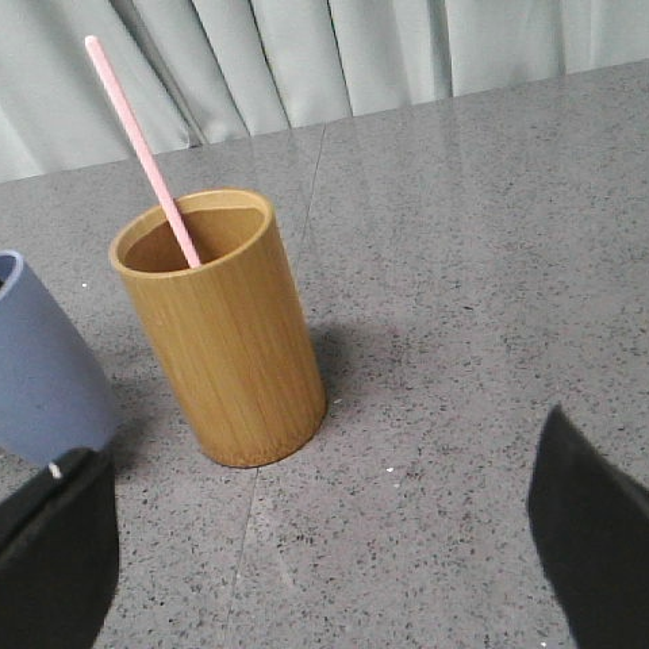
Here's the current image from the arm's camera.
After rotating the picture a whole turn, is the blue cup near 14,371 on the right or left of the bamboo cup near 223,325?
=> left
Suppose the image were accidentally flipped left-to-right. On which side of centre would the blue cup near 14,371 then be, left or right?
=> right
